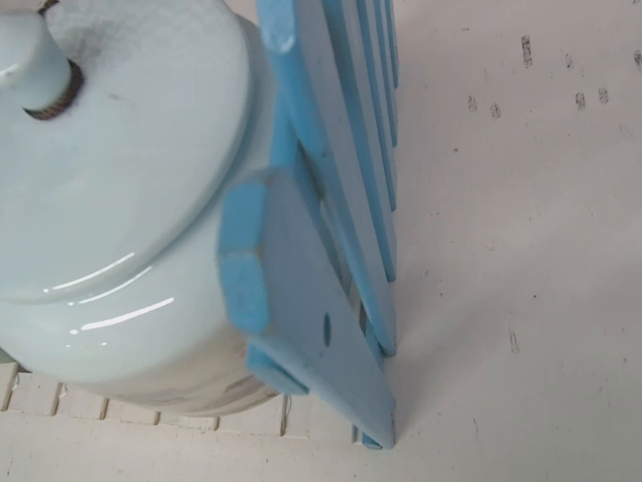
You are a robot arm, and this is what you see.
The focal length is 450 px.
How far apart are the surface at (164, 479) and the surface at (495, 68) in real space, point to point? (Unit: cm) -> 26.9 cm
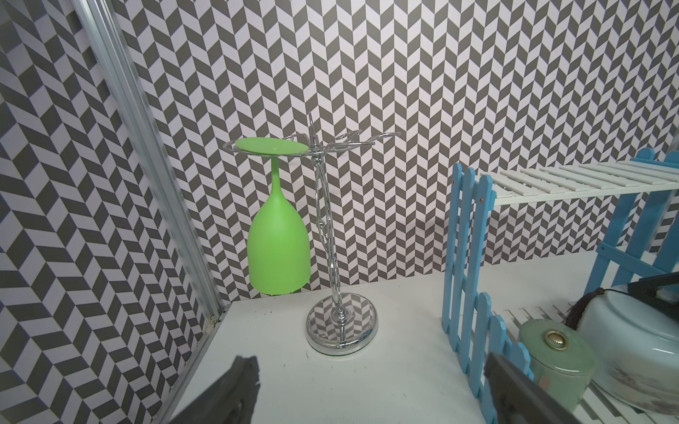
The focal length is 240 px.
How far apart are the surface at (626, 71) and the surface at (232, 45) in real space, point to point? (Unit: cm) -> 77.2 cm
